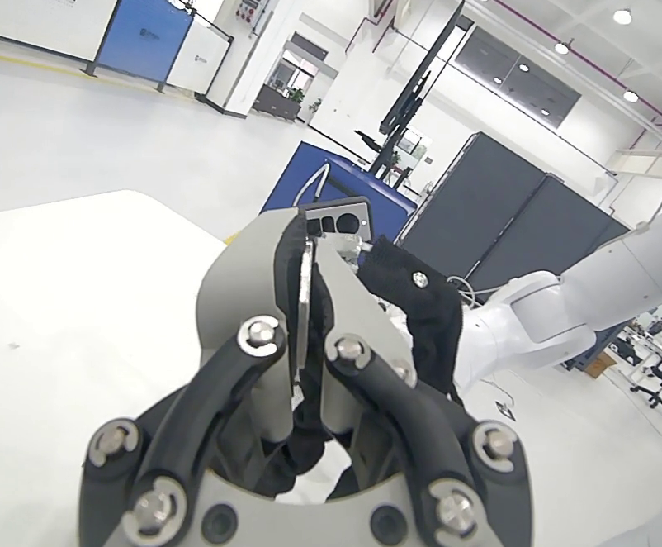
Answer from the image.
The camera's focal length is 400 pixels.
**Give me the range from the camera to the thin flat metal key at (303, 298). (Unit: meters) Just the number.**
0.12

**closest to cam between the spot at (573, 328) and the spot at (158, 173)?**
spot at (573, 328)

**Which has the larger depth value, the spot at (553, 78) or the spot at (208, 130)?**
spot at (553, 78)

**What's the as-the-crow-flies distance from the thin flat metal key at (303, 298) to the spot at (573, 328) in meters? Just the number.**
0.49

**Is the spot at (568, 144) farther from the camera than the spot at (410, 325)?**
yes

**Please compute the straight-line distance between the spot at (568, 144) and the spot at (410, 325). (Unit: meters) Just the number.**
7.53

